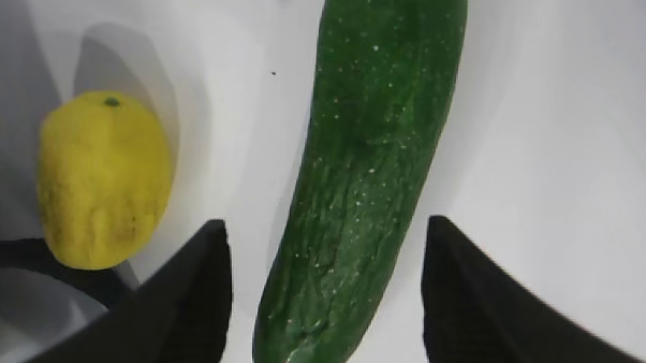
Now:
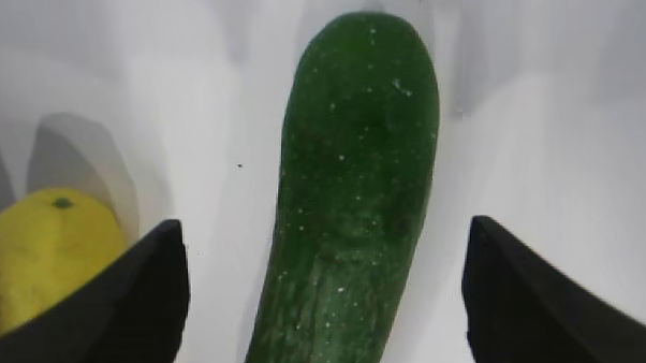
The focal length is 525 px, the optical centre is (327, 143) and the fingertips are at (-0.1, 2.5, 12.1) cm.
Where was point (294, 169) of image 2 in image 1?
[330, 62]
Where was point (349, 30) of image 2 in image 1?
out of view
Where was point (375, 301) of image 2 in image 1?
[401, 183]
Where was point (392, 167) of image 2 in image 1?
[422, 56]
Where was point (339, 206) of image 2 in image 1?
[372, 94]
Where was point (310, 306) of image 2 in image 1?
[343, 188]
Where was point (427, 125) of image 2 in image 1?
[456, 18]
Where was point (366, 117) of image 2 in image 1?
[400, 8]
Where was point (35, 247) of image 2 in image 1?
[89, 139]
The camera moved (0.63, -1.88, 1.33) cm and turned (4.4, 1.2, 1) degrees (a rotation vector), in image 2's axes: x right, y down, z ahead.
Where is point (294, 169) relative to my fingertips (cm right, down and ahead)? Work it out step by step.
Same point in image 1: (330, 62)
Lens distortion: small
Without the rotation = (330, 62) rotated by (-4.4, -1.2, -1) degrees = (318, 103)
Parallax in y = 103 - 169 = -66 px
Pixels from centre = 103 - 143 = -40 px
Depth = (focal length × move down - pixels from centre × move ahead) / parallax = (525 × (-1.88) - (-40) × 1.33) / (-66) = (-987 - (-53.2)) / (-66) = -933.8 / (-66) = 14.1 cm
Right of the camera = (x - centre x) × depth / focal length = (294 - 327) × 14.1 / 525 = -0.9 cm
Down from the camera = (y - centre y) × depth / focal length = (169 - 143) × 14.1 / 525 = 0.7 cm
From the fingertips = (right, down, depth) - fingertips = (-0.9, 0.7, 14.1) - (-0.1, 2.5, 12.1) = (-0.8, -1.8, 2.0) cm
Between the fingers? no
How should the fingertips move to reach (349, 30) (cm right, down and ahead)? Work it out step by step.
Same point in image 1: out of view, so can't triangulate
Estimated depth ≈ 13.4 cm
Right of the camera = (x - centre x) × depth / focal length = (349 - 327) × 13.4 / 525 = 0.6 cm
Down from the camera = (y - centre y) × depth / focal length = (30 - 143) × 13.4 / 525 = -2.9 cm
From the fingertips = (right, down, depth) - fingertips = (0.6, -2.9, 13.4) - (-0.1, 2.5, 12.1) = (0.7, -5.4, 1.3) cm
Between the fingers? no
